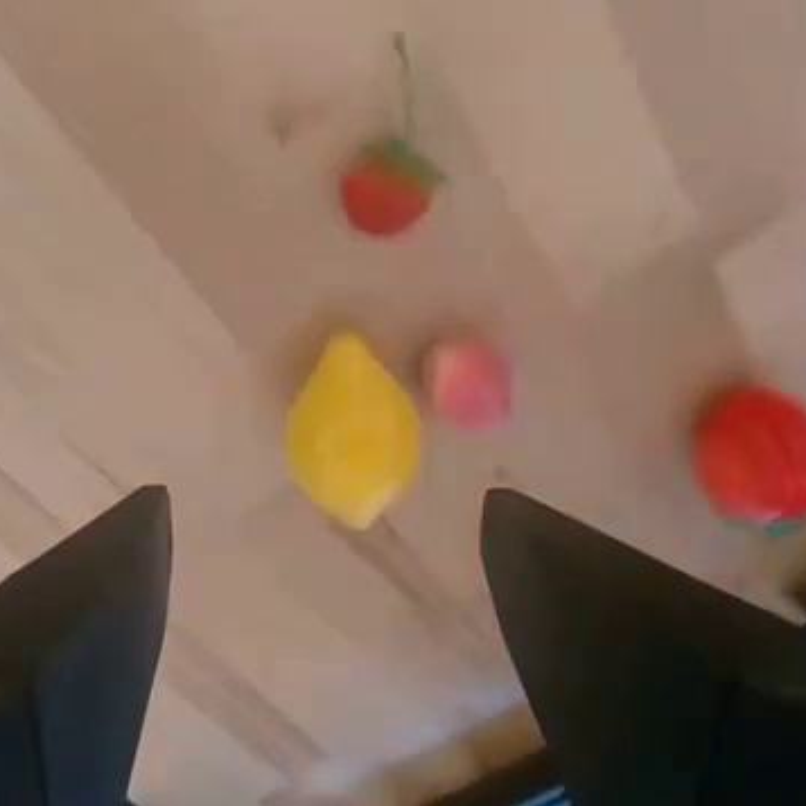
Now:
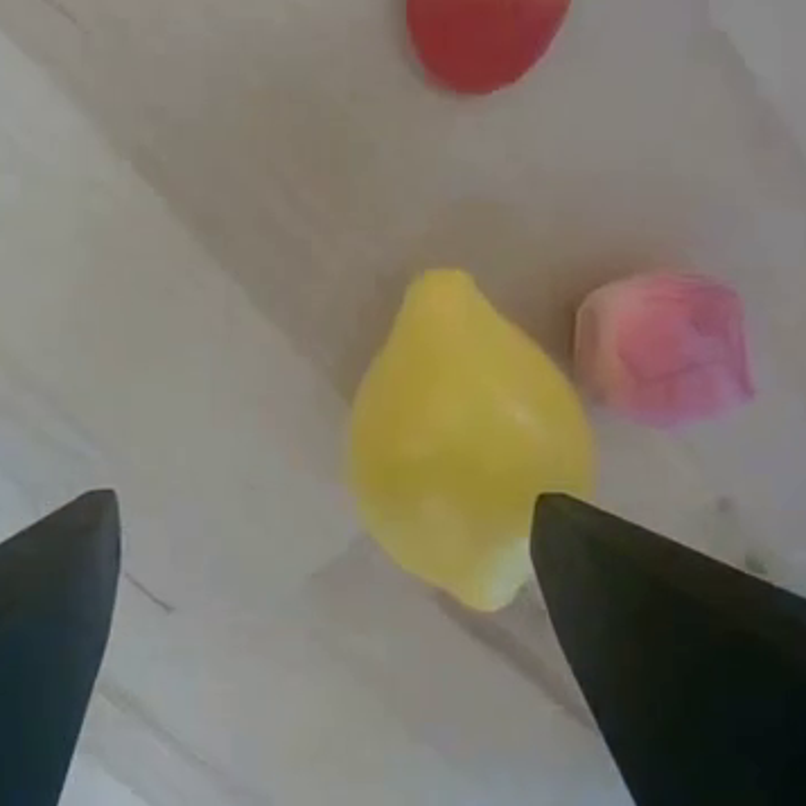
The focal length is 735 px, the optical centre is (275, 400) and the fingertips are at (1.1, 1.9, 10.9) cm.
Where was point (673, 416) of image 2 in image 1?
[472, 423]
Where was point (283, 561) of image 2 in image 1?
[236, 497]
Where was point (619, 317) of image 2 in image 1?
[446, 367]
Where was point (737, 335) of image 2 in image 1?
[506, 384]
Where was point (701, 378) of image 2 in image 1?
[486, 405]
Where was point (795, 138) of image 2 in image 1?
[552, 274]
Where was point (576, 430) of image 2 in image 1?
[415, 433]
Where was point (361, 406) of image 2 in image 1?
[294, 410]
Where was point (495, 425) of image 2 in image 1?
[374, 427]
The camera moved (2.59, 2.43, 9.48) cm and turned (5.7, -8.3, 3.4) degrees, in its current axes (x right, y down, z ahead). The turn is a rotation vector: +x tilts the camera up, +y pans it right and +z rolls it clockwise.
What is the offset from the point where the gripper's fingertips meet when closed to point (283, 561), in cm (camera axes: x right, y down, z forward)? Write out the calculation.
In image 1: (236, 497)
Lens distortion: small
Corrected for the turn = (236, 497) rotated by (-5.7, 8.3, -3.4) degrees = (351, 572)
Shift in x = 351 - 283 = 68 px
Pixels from centre = 351 - 275 = 76 px
Depth = (focal length * move right - pixels from centre * move ahead) / shift = (735 * 2.59 - 76 * 9.48) / 68 = (1903.65 - 720.48) / 68 = 1183.17 / 68 = 17.4 cm
Right of the camera = (x - centre x) * depth / focal length = (283 - 275) * 17.4 / 735 = 0.2 cm
Down from the camera = (y - centre y) * depth / focal length = (561 - 400) * 17.4 / 735 = 3.8 cm
Offset = (right, down, depth) - fingertips = (0.2, 3.8, 17.4) - (1.1, 1.9, 10.9) = (-0.9, 1.9, 6.5) cm
Between the fingers? no
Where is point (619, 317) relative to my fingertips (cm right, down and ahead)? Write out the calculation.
In image 1: (446, 367)
Lens distortion: small
Corrected for the turn = (446, 367) rotated by (-5.7, 8.3, -3.4) degrees = (563, 427)
Shift in y = 427 - 317 = 110 px
Pixels from centre = 427 - 400 = 27 px
Depth = (focal length * move down - pixels from centre * move ahead) / shift = (735 * 2.43 - 27 * 9.48) / 110 = (1786.05 - 255.96) / 110 = 1530.09 / 110 = 13.9 cm
Right of the camera = (x - centre x) * depth / focal length = (619 - 275) * 13.9 / 735 = 6.5 cm
Down from the camera = (y - centre y) * depth / focal length = (317 - 400) * 13.9 / 735 = -1.6 cm
Offset = (right, down, depth) - fingertips = (6.5, -1.6, 13.9) - (1.1, 1.9, 10.9) = (5.4, -3.5, 3.0) cm
Between the fingers? no
